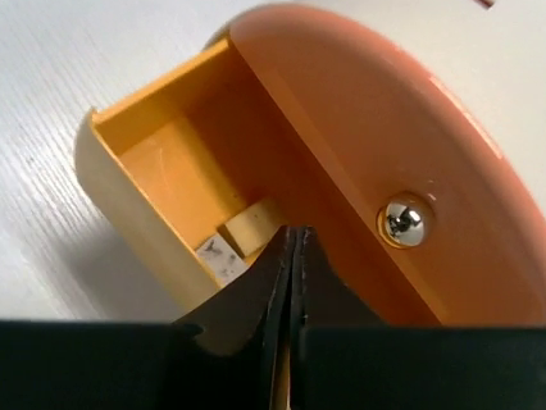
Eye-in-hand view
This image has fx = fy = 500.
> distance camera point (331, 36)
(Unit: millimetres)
Around 179 mm.
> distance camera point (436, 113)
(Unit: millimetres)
Around 165 mm.
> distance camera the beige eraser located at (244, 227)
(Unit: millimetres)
Around 275 mm.
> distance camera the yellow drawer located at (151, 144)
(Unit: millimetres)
Around 277 mm.
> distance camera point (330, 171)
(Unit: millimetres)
Around 224 mm.
